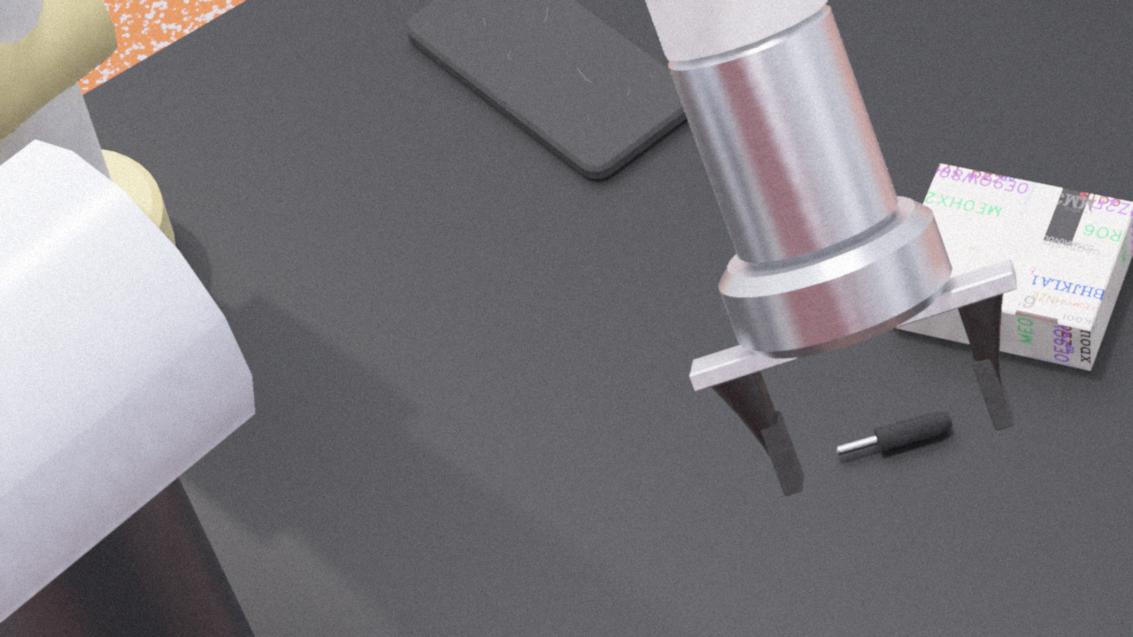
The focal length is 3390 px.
more distant of the spot at x=1127, y=252 / the spot at x=0, y=571: the spot at x=1127, y=252
Euclidean distance the box at x=1047, y=254 to the plug at x=902, y=432: 0.10 m
Distance (the spot at x=726, y=387, the spot at x=973, y=321): 0.08 m
